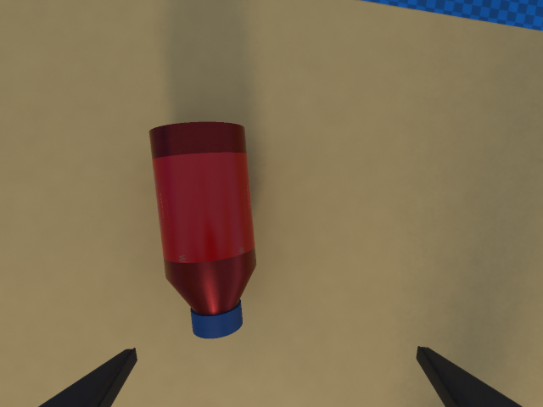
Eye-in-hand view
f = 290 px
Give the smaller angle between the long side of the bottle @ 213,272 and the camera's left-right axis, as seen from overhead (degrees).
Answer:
85
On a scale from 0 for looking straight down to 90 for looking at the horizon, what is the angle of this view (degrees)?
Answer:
5
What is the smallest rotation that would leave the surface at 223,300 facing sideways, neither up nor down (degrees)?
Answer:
52
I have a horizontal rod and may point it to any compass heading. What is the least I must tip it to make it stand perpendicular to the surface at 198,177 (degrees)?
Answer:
85
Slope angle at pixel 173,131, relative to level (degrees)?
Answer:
16
